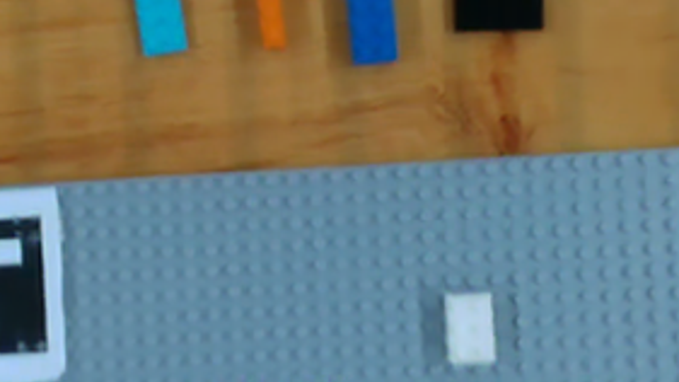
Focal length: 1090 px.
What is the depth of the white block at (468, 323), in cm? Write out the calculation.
Real size ≈ 2.6 cm
Edges: (467, 294), (471, 367)
Size in the image = √((471 − 467)² + (367 − 294)²) = 73 px
Distance from the camera = focal length × real size ÷ size in the image = 1090 × 2.6 ÷ 73 = 38.8 cm
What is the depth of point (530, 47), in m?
0.400
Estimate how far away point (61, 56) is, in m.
0.408
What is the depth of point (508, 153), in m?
0.400
